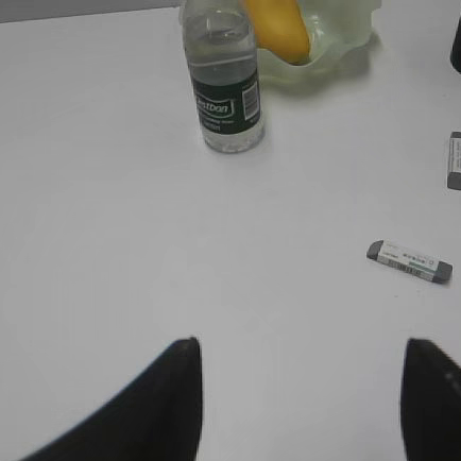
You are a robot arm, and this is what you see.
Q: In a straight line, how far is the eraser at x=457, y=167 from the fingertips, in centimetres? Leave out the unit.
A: 38.3
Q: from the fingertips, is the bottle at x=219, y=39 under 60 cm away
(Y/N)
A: Y
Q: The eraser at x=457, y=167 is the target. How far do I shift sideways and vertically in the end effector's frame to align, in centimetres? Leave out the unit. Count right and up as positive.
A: [14.3, -3.2]
